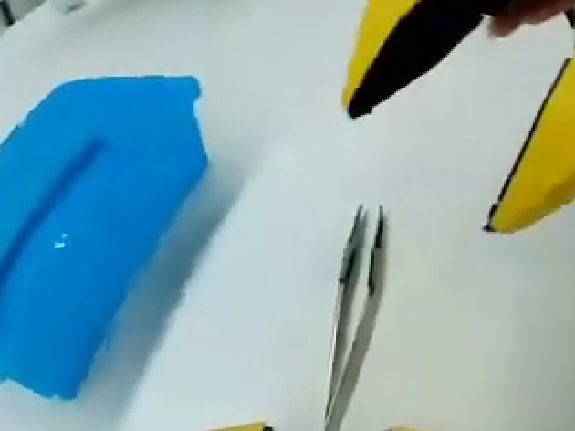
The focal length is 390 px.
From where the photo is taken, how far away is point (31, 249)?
197 mm

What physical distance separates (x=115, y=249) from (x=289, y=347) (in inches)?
3.37

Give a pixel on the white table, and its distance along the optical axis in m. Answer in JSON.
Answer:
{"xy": [493, 369], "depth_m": 0.131}

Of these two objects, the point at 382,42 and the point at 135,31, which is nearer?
the point at 382,42

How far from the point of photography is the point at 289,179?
0.208 m

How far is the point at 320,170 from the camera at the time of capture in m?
0.210

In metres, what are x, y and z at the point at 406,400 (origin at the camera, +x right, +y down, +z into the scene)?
(0.044, 0.071, 0.129)

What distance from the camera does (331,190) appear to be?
199 mm

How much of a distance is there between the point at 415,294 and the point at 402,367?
0.111 feet

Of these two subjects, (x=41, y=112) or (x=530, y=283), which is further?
(x=41, y=112)

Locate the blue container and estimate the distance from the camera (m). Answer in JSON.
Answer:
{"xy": [66, 223], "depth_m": 0.206}

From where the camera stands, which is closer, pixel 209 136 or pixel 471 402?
pixel 471 402

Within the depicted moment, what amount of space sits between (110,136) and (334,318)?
0.199 meters

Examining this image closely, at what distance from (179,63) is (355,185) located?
215 millimetres

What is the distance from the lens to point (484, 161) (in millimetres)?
203

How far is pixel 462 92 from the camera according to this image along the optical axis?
0.248 m

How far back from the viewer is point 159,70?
31.5 cm

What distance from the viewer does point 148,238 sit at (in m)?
0.181

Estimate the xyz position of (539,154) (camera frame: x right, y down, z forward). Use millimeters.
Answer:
(51, -14, 67)
